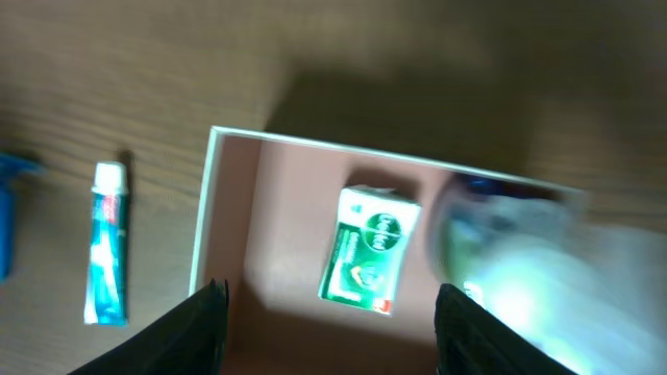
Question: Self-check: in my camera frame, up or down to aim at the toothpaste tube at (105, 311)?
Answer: down

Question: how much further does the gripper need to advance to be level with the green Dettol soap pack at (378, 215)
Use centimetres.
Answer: 14

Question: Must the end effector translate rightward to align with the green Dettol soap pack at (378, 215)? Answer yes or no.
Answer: yes

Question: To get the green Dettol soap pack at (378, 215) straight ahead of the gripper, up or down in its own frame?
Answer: down

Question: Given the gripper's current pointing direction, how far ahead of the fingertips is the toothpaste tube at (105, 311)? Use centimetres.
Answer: 14

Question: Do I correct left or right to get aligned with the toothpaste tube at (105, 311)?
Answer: left

